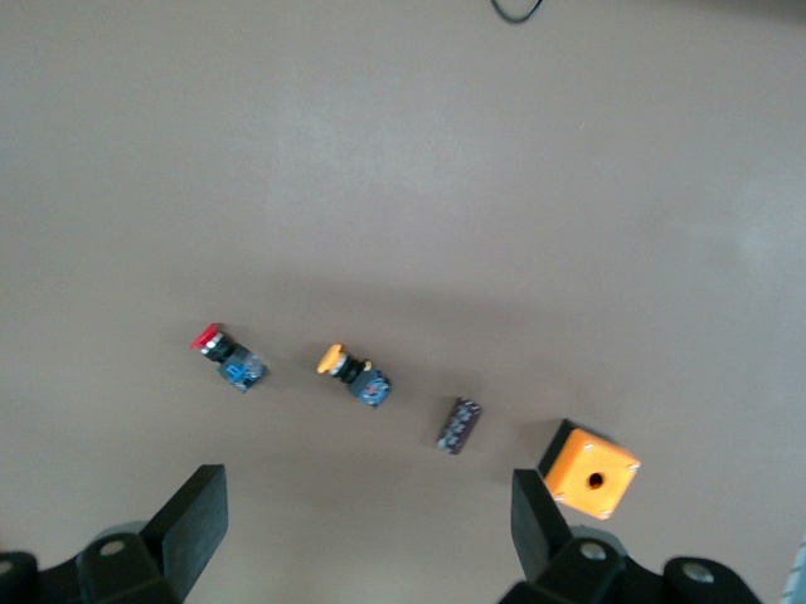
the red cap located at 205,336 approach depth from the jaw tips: 35.7 centimetres
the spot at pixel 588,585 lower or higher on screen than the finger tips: lower
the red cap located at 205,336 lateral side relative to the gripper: left
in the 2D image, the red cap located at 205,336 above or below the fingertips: above
